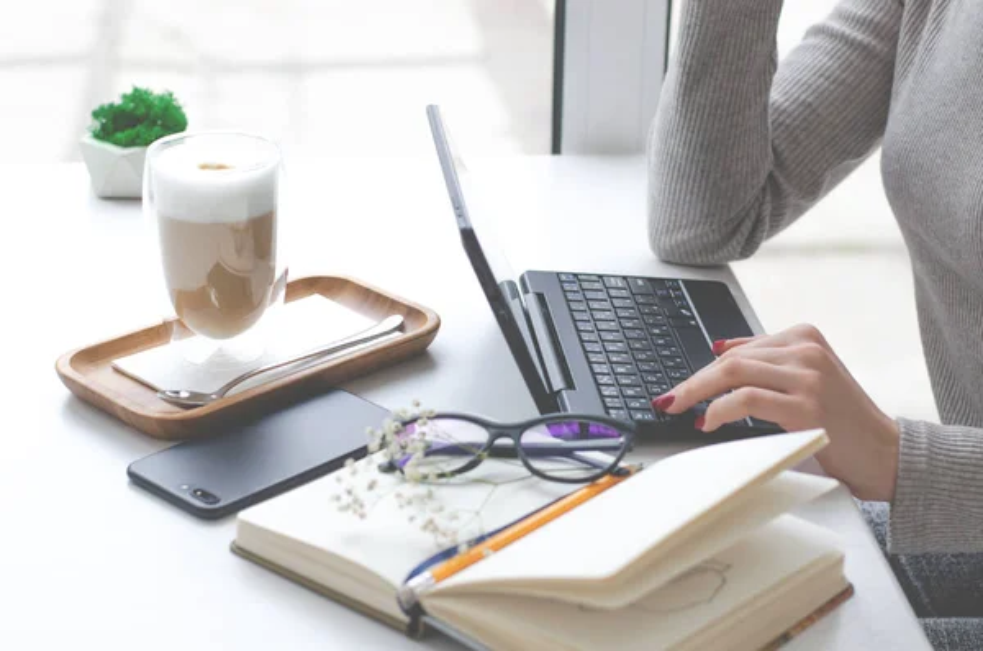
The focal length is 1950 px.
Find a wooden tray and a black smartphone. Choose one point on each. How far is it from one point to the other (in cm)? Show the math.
Wooden tray: at (253, 400), depth ≈ 116.0 cm
Black smartphone: at (261, 455), depth ≈ 111.2 cm
Gap across the image ≈ 3.1 cm
Depth gap = 116.0 - 111.2 = 4.8 cm
Total distance = √(gap across the image² + depth gap²) = √(3.1² + 4.8²) = 5.7 cm
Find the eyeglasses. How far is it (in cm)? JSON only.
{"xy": [513, 440], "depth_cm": 105.1}
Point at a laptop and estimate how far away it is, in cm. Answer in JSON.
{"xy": [600, 328], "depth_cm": 125.7}
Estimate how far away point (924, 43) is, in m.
1.427
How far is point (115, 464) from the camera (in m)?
1.120
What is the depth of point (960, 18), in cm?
138.3
